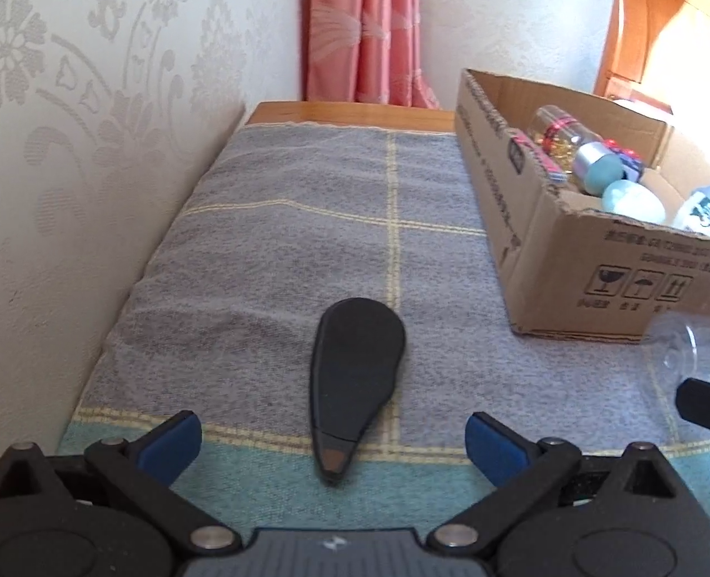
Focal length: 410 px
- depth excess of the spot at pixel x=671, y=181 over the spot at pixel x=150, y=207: 10.6 centimetres
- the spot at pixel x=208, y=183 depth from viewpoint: 29.2 centimetres
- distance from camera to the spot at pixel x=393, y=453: 15.8 centimetres
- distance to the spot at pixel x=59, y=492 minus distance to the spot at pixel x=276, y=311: -14.0 centimetres
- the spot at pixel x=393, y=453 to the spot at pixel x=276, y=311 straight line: 8.8 centimetres
